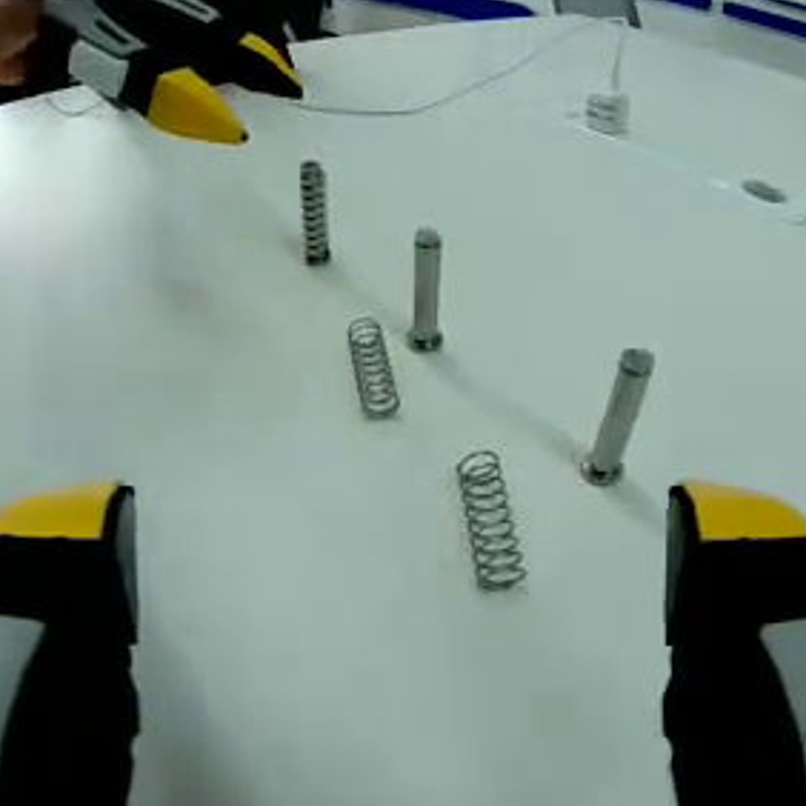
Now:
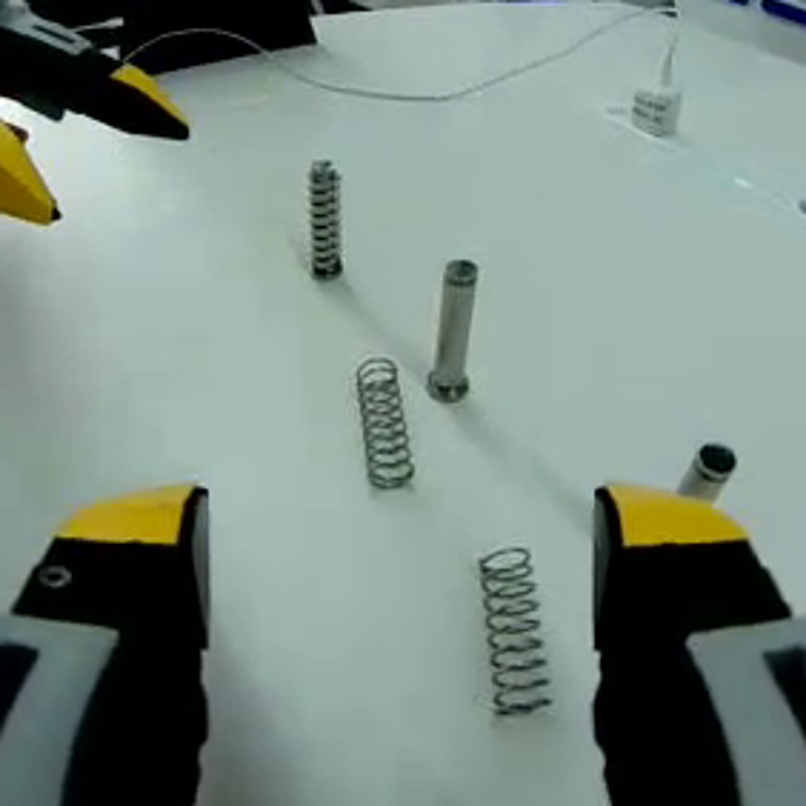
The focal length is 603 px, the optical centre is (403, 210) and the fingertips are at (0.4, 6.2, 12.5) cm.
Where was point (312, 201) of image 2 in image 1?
[303, 196]
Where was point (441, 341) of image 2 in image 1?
[416, 300]
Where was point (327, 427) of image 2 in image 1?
[324, 377]
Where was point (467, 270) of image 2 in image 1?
[433, 235]
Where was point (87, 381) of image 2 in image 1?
[111, 354]
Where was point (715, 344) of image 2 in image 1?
[663, 303]
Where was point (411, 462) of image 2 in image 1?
[397, 398]
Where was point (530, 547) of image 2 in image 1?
[497, 451]
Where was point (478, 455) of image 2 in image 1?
[455, 394]
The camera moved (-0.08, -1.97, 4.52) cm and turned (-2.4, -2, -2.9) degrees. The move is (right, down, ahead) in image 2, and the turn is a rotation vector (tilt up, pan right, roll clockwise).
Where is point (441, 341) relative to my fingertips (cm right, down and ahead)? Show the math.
Match in image 1: (416, 300)
Lens distortion: small
With the camera's turn undone = (416, 300) rotated by (2.4, 2, 2.9) degrees = (433, 275)
Parallax in y = 275 − 341 = -66 px
Pixels from centre = 275 − 210 = 65 px
Depth = (focal length × move down − pixels from centre × move ahead) / parallax = (603 × (-1.97) − 65 × 4.52) / (-66) = (-1187.91 − 293.8) / (-66) = -1481.71 / (-66) = 22.5 cm
Right of the camera = (x − centre x) × depth / focal length = (441 − 403) × 22.5 / 603 = 1.4 cm
Down from the camera = (y − centre y) × depth / focal length = (341 − 210) × 22.5 / 603 = 4.9 cm
Offset = (right, down, depth) − fingertips = (1.4, 4.9, 22.5) − (0.4, 6.2, 12.5) = (1.0, -1.3, 10.0) cm
Is that point where the fingertips would close? no
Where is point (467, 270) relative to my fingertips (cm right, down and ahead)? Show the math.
Match in image 1: (433, 235)
Lens distortion: small
With the camera's turn undone = (433, 235) rotated by (2.4, 2, 2.9) degrees = (453, 212)
Parallax in y = 212 − 270 = -58 px
Pixels from centre = 212 − 210 = 2 px
Depth = (focal length × move down − pixels from centre × move ahead) / parallax = (603 × (-1.97) − 2 × 4.52) / (-58) = (-1187.91 − 9.04) / (-58) = -1196.95 / (-58) = 20.6 cm
Right of the camera = (x − centre x) × depth / focal length = (467 − 403) × 20.6 / 603 = 2.2 cm
Down from the camera = (y − centre y) × depth / focal length = (270 − 210) × 20.6 / 603 = 2.0 cm
Offset = (right, down, depth) − fingertips = (2.2, 2.0, 20.6) − (0.4, 6.2, 12.5) = (1.8, -4.2, 8.1) cm
Is that point where the fingertips would close? no
